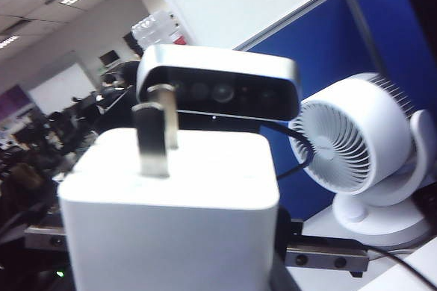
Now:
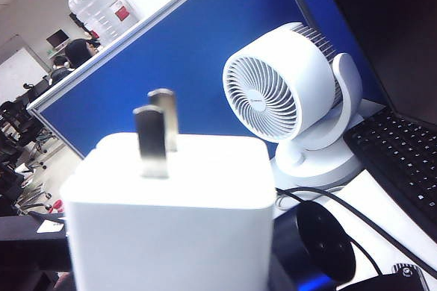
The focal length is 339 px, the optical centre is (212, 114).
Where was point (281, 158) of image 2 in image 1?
[340, 210]
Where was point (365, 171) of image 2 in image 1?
out of view
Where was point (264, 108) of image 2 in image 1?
[333, 156]
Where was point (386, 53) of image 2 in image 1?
out of view
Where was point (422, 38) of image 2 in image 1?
out of view
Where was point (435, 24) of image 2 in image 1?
out of view
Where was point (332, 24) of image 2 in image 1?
[406, 77]
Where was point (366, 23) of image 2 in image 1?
out of view
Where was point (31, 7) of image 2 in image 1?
[89, 26]
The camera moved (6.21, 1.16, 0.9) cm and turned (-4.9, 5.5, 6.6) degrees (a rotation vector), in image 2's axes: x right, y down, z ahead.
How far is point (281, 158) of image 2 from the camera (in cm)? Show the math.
In image 1: (340, 210)
Lens distortion: small
Without the rotation = (340, 210) rotated by (4.9, -5.5, -6.6) degrees = (310, 164)
Disparity in x = 310 − 281 = 29 px
Pixels from centre = 310 − 212 = 98 px
Depth = (focal length × move right − pixels from centre × move ahead) ÷ disparity = (339 × 6.21 − 98 × 0.9) ÷ 29 = (2105.19 − 88.2) ÷ 29 = 2016.99 ÷ 29 = 69.6 cm
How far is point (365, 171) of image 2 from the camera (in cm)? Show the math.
In image 1: out of view, so can't triangulate
Depth ≈ 57.0 cm
